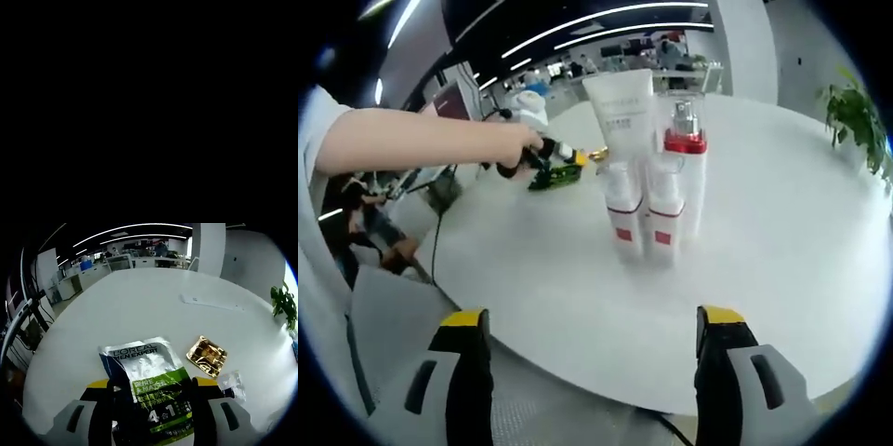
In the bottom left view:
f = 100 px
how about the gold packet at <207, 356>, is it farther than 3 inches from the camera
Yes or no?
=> Yes
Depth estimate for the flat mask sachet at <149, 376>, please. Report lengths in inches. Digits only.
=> 4.4
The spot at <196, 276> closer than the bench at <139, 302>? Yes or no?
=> No
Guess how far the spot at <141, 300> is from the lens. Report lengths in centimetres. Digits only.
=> 26.9
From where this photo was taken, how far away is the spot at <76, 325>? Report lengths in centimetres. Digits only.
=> 20.6
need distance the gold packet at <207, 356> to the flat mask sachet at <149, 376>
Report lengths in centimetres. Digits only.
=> 9.9
